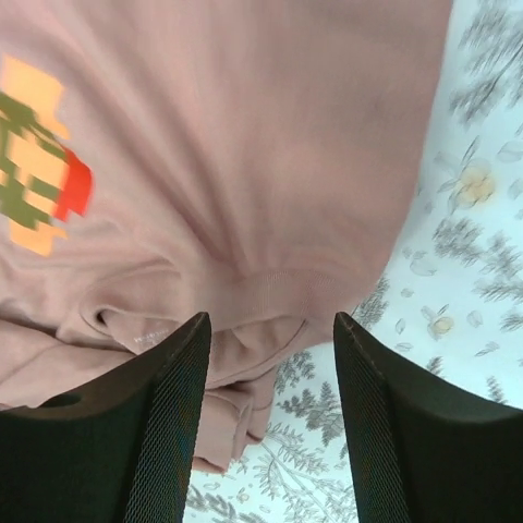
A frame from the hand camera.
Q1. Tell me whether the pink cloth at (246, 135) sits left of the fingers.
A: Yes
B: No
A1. A

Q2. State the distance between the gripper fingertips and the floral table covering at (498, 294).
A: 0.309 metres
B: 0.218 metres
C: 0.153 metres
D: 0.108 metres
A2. D

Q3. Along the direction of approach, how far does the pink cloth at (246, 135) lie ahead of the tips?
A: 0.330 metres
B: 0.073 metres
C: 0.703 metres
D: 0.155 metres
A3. B

